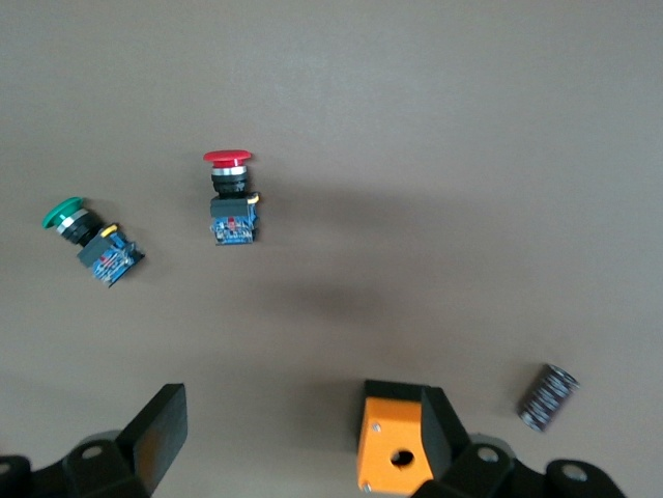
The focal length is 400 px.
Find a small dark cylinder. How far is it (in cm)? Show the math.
Pixel: (546, 396)
Endpoints: (525, 422), (565, 370)
Size in the image = √((565 − 525)² + (422 − 370)²) = 66 px
True size ≈ 6.5 cm
Distance = focal length × true size / size in the image = 400 × 6.5 / 66 = 39.4 cm
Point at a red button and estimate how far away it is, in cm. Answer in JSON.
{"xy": [229, 196], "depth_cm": 34.2}
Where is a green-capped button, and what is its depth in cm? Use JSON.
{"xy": [87, 237], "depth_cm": 34.9}
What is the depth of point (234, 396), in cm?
42.0
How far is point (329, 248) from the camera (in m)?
0.376
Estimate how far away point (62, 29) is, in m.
0.327
